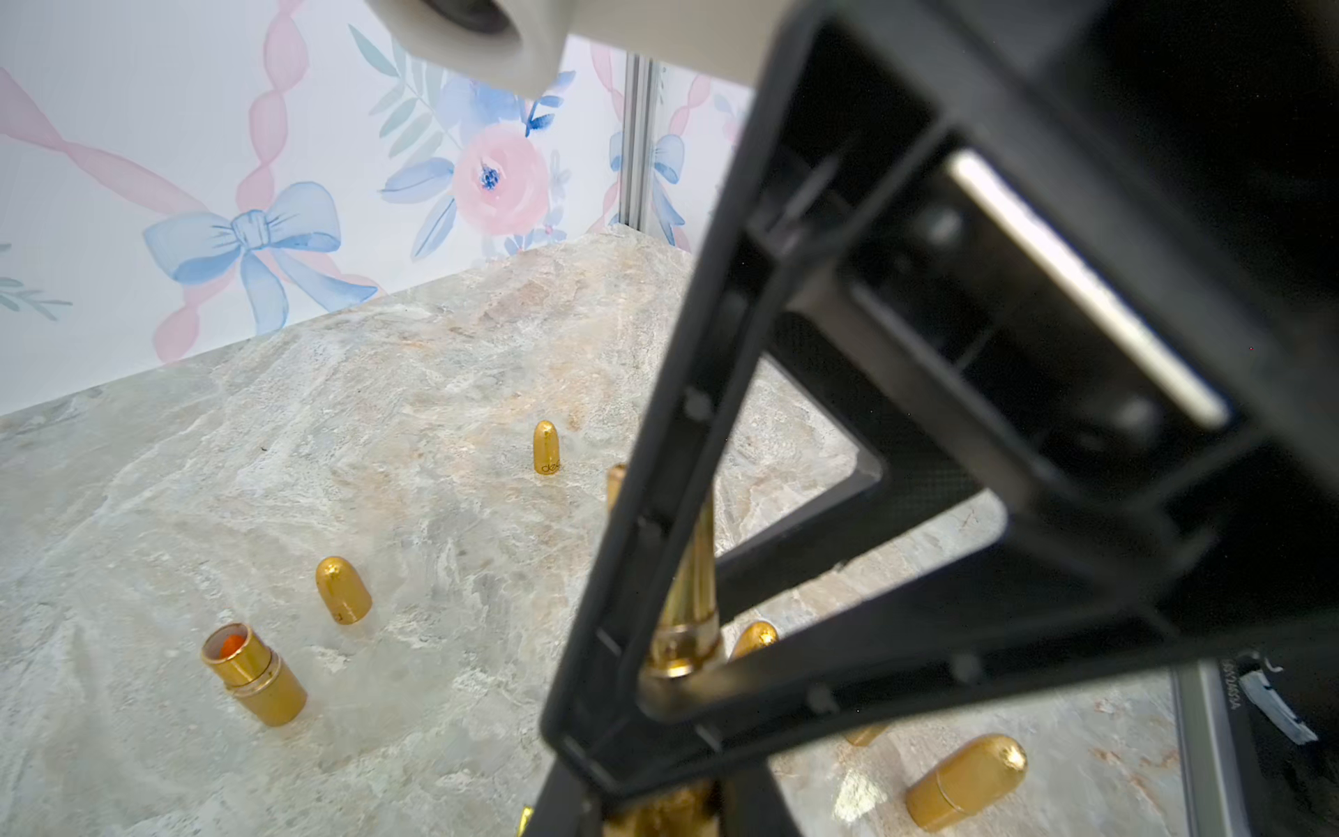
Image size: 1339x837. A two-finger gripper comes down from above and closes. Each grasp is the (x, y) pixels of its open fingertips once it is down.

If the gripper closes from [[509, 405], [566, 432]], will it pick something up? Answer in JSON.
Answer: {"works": false, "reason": "misses"}

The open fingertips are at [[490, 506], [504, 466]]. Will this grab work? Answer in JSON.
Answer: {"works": false, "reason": "misses"}

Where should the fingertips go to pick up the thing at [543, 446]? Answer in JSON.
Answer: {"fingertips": [[536, 484], [561, 435]]}

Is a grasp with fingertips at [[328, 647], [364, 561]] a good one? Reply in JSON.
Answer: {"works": true}

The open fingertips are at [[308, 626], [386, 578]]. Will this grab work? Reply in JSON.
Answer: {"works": true}

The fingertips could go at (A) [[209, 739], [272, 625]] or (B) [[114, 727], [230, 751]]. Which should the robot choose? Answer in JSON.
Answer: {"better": "A", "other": "misses"}

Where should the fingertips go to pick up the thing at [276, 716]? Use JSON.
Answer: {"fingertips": [[206, 722], [305, 638]]}

